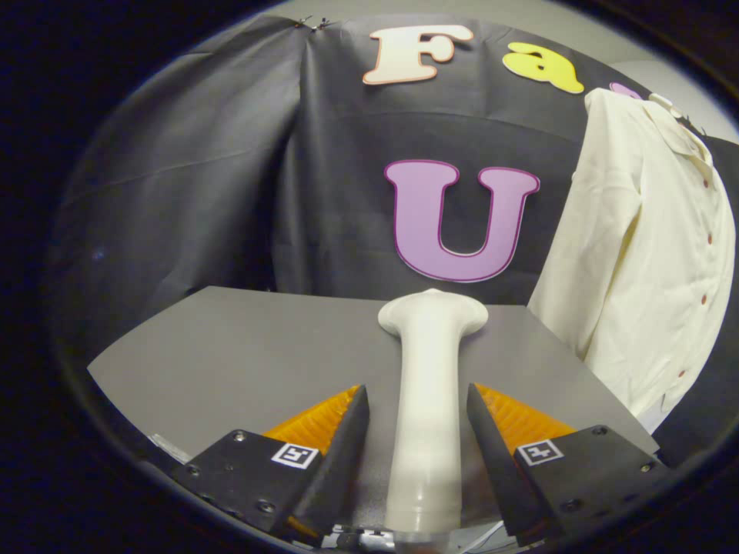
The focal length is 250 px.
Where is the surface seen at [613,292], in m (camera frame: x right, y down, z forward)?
(0.218, 0.014, 0.148)

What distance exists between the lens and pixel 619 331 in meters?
0.144

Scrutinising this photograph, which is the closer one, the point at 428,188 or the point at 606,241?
the point at 606,241

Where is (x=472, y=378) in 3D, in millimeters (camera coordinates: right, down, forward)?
(77, 91, 170)

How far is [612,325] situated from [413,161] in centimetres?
47.4

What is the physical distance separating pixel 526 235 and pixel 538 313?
0.269 meters

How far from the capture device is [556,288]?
21.7cm

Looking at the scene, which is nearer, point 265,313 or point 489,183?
point 265,313

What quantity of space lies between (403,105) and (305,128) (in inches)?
8.63

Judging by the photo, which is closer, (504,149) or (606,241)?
(606,241)

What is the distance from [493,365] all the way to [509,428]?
0.116 meters

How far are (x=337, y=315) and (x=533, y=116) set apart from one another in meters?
0.599

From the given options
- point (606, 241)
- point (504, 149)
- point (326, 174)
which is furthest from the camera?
point (326, 174)

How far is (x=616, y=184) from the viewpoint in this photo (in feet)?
0.409

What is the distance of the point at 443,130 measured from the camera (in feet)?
1.379

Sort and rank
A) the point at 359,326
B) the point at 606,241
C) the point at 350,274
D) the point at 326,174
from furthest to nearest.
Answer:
the point at 350,274
the point at 326,174
the point at 359,326
the point at 606,241

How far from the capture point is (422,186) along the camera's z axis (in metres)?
0.478

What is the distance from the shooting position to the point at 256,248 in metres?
0.469

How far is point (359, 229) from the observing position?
55.0cm

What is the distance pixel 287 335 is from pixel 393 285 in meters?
0.373

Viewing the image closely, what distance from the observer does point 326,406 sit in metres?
0.116

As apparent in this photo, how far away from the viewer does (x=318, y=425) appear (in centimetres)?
9.6

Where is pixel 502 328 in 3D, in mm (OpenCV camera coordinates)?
(141, 65, 239)
